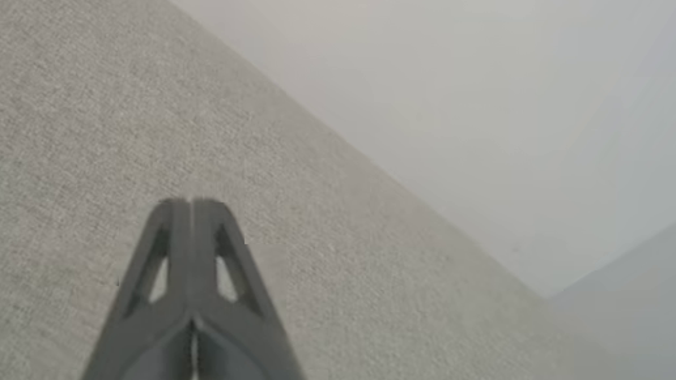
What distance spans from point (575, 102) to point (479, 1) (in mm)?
168

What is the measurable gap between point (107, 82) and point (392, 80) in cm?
44.9

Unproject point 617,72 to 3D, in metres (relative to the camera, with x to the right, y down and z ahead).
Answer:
(0.284, -0.124, 0.722)

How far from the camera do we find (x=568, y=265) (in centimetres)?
89.9

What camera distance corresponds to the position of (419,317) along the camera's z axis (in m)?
0.372

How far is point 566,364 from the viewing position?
1.679 ft

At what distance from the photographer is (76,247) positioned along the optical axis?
0.716 feet

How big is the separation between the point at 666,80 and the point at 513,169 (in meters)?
0.176

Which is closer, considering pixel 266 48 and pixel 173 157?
pixel 173 157

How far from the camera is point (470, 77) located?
71.0cm

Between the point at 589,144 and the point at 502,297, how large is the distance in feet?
1.117

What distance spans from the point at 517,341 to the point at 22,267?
34.9 cm

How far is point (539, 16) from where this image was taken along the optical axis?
67.3 cm

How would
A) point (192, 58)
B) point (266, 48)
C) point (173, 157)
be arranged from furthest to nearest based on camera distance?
point (266, 48) → point (192, 58) → point (173, 157)

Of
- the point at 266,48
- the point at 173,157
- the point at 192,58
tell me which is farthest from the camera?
the point at 266,48

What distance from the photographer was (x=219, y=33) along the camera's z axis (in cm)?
64.4

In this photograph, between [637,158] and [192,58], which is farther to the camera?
[637,158]

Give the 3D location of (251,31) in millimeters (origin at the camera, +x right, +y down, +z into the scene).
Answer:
(-87, -163, 648)

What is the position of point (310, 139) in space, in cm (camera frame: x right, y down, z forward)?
(-1.8, -3.3, 42.6)

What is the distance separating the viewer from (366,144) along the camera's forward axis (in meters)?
0.752

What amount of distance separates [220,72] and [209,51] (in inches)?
0.90

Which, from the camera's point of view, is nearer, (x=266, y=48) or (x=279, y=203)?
(x=279, y=203)

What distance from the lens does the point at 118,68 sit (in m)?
0.303
